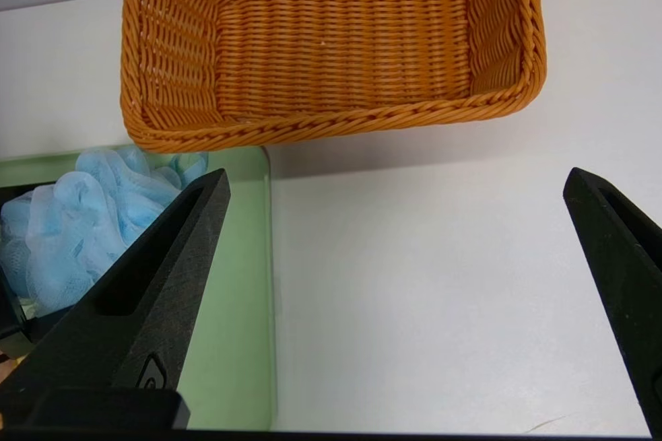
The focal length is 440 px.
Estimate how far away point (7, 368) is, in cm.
33.6
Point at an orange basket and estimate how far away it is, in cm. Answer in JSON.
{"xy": [289, 48], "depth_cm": 39.3}
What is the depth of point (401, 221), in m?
0.363
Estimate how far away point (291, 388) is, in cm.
35.4
